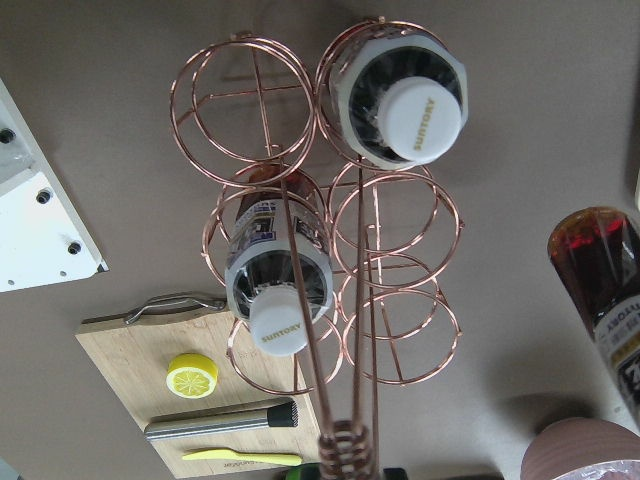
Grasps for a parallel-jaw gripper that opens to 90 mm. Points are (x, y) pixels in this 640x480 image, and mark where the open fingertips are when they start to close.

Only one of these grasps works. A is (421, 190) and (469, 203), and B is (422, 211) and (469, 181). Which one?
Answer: B

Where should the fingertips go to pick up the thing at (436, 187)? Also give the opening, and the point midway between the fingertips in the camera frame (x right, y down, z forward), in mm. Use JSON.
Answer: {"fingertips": [[420, 194], [448, 172]], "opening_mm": 33, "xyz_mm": [106, -56, 434]}

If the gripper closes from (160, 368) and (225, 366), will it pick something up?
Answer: Yes

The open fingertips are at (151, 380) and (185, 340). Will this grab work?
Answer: No

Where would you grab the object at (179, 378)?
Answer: [[160, 366], [225, 378]]

